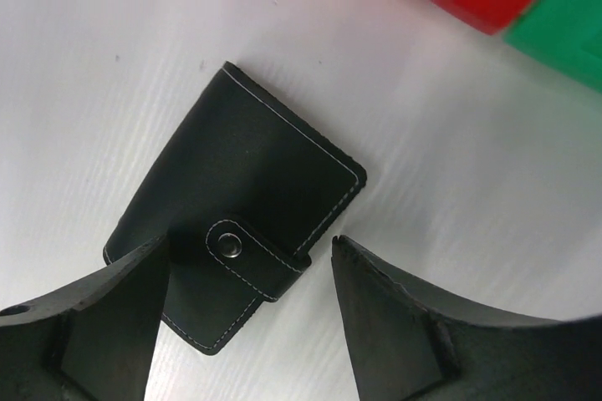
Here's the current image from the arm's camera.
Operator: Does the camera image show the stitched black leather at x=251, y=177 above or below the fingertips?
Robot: Above.
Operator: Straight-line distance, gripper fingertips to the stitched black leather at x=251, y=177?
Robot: Around 1.1 in.
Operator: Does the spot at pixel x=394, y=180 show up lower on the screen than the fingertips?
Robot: No.
